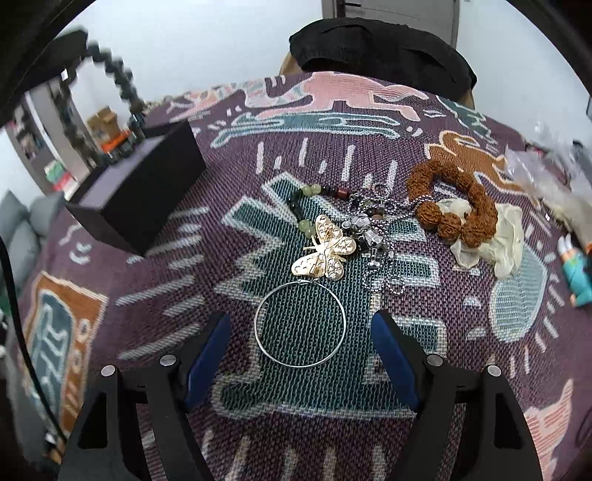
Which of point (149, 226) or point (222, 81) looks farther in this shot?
point (222, 81)

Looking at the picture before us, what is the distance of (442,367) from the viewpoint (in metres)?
0.064

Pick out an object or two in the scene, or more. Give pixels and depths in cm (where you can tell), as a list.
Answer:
- wire hoop (300, 323)
- butterfly brooch (326, 251): 13.7 cm

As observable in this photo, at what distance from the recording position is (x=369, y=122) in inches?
9.45

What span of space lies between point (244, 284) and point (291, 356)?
5.2cm

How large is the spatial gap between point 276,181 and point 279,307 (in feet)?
0.357

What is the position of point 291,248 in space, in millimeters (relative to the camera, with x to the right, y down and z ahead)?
(-5, -4, 149)

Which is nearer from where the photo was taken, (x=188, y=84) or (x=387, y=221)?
(x=387, y=221)

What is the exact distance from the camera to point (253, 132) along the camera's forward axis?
0.244 meters

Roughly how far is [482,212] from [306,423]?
0.607ft

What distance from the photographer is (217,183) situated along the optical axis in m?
0.195

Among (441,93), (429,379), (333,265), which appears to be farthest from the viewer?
(441,93)

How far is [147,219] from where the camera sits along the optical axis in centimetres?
15.2

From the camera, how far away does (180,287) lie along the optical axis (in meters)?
0.139

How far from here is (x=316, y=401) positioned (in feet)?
0.320

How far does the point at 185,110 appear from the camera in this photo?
1.103 ft

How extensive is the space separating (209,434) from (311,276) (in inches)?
4.44

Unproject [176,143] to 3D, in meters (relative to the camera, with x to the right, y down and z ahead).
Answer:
(-0.107, -0.097, 0.160)
